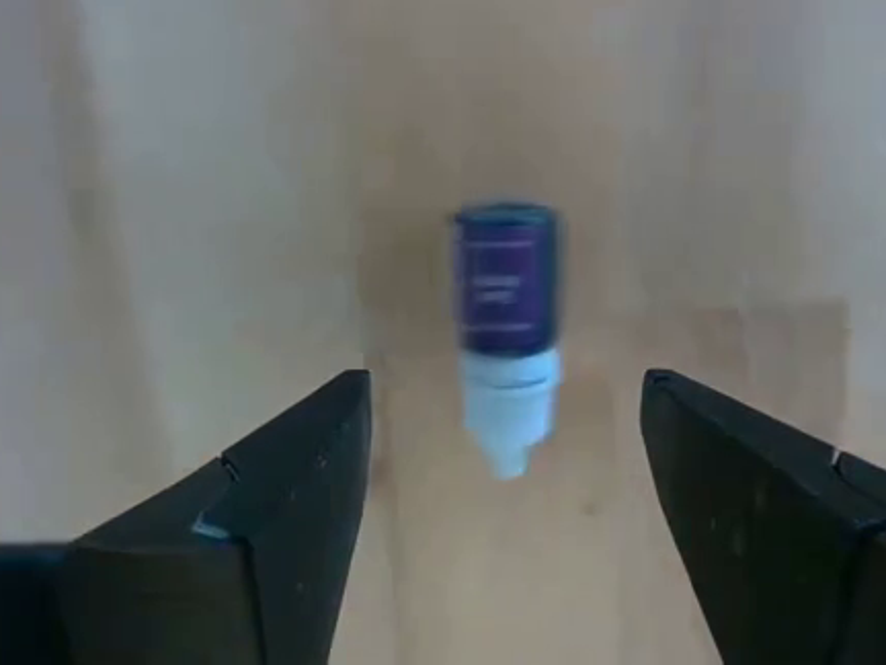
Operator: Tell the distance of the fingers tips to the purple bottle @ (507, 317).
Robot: 1.5 cm.
